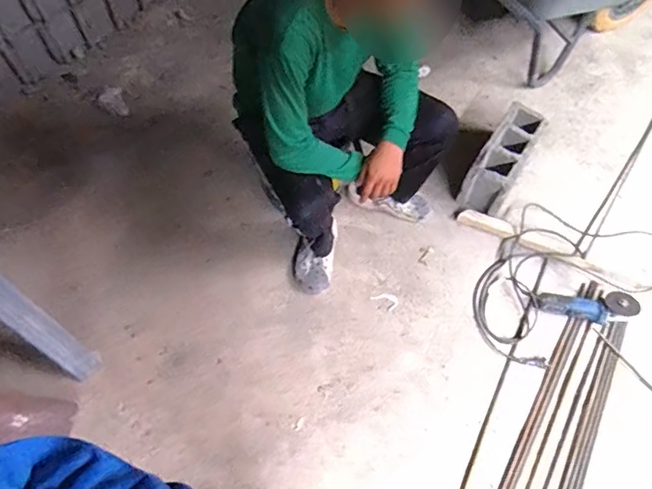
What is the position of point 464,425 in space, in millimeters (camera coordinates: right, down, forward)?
(379, 494, 1354)

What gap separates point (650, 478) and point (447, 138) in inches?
42.48

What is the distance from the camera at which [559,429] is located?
1365 mm

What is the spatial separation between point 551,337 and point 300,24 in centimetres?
112.4

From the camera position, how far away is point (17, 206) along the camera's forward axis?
5.670ft

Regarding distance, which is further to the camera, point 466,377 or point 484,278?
point 484,278

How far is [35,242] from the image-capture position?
62.22 inches

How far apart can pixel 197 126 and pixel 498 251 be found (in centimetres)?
119.5

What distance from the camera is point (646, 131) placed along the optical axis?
189.5 centimetres

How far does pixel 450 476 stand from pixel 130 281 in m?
1.078

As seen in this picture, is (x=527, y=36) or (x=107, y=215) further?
(x=527, y=36)

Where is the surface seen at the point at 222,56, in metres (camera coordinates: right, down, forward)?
(-0.437, -0.791, 2.126)

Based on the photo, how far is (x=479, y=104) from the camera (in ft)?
6.669

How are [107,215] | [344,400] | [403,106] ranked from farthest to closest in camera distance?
[107,215] > [344,400] > [403,106]

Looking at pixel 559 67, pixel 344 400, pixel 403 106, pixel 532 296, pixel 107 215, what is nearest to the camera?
pixel 403 106

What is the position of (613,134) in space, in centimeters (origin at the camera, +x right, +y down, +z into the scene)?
(111.8, -42.8, 190.6)

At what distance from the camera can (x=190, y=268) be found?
157.4cm

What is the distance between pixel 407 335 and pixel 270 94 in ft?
2.627

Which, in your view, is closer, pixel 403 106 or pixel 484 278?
pixel 403 106

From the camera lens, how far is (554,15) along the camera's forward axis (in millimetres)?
1744

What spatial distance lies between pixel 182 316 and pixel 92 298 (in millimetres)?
278

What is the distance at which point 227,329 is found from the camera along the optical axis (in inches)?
57.87

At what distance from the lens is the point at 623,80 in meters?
2.064
